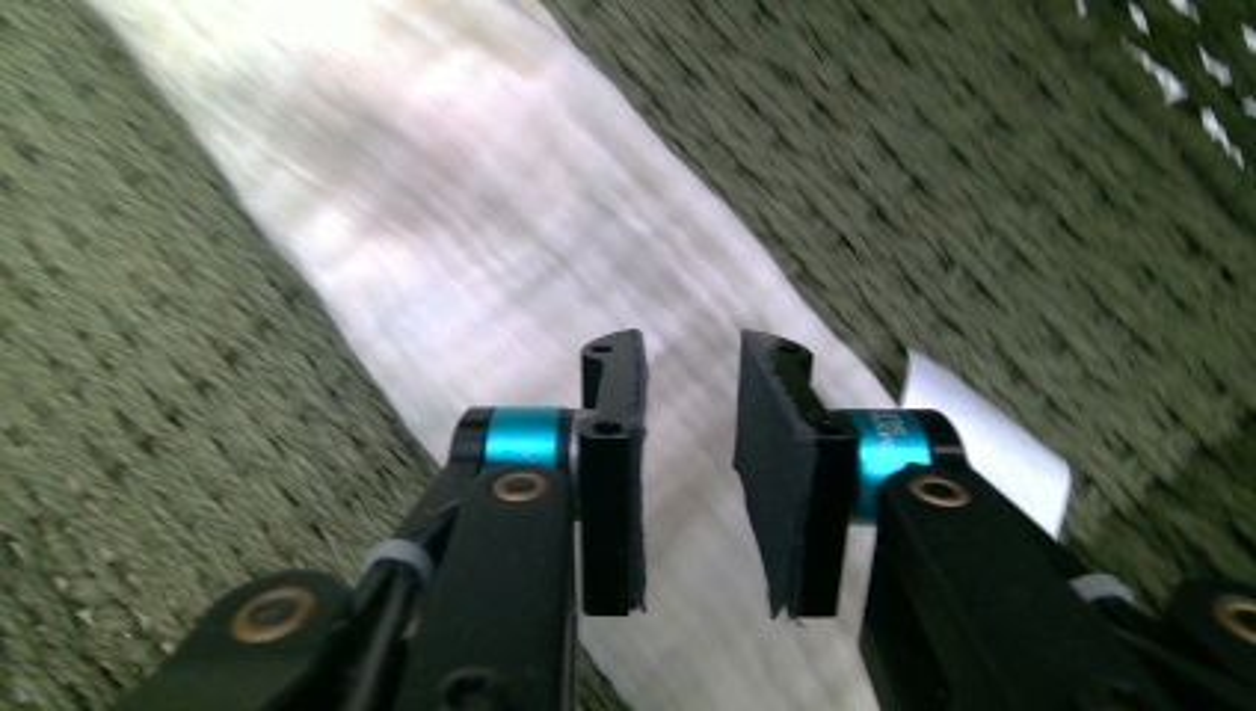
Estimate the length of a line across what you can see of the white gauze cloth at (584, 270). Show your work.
Real size ≈ 8.4 cm
Opposite edges: (403, 416), (697, 181)
Size in pixels = √((697 − 403)² + (416 − 181)²) = 376 px
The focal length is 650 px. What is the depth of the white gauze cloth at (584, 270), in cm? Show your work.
Distance from the camera = focal length × real size / size in pixels = 650 × 8.4 / 376 = 14.5 cm
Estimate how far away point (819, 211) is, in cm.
13.7
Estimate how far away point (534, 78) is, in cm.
14.0
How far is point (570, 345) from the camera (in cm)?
14.2
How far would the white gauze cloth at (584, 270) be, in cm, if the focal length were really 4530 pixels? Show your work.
Distance from the camera = focal length × real size / size in pixels = 4530 × 8.4 / 376 = 101.2 cm
